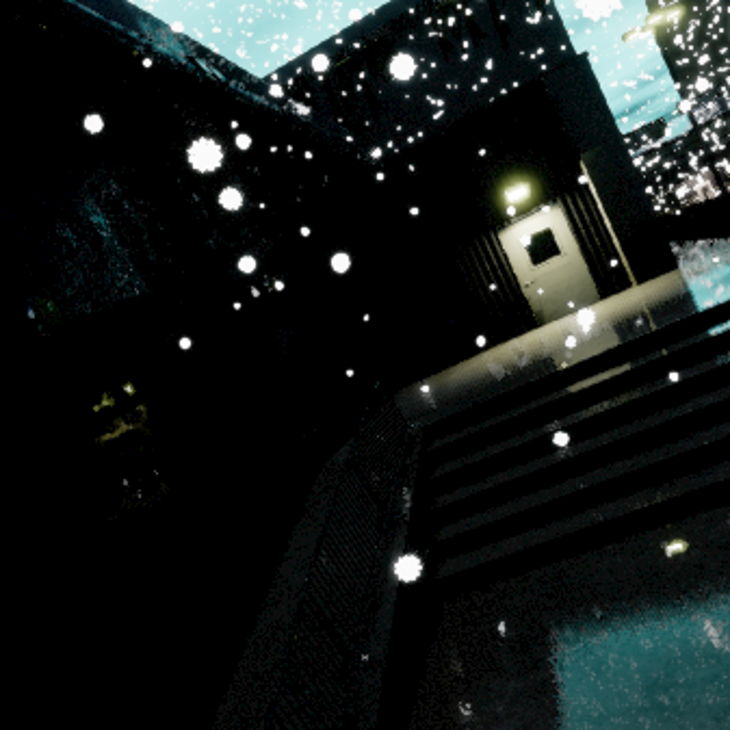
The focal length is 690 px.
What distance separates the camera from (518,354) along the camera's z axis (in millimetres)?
13122

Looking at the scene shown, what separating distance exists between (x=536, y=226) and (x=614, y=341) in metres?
6.51

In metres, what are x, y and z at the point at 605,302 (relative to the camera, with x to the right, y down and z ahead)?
(5.31, -1.38, 14.89)

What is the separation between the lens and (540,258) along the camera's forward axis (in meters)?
15.7

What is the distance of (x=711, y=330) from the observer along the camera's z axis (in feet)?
29.0

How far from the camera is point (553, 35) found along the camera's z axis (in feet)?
95.6

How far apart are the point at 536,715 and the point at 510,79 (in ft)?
98.3

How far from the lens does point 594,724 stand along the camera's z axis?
4.74 metres

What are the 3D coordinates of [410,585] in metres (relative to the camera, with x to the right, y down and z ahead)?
(0.51, 2.29, 7.21)

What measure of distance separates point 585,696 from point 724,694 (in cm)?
100

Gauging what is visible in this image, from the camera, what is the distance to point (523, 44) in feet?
98.3

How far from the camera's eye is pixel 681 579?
5.96 m

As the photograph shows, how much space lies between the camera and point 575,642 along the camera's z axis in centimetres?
580

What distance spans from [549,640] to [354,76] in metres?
30.5

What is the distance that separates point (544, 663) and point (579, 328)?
8135 millimetres

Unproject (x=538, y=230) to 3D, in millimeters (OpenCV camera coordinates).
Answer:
(4016, -3071, 15606)

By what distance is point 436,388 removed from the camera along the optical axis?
13.7 m
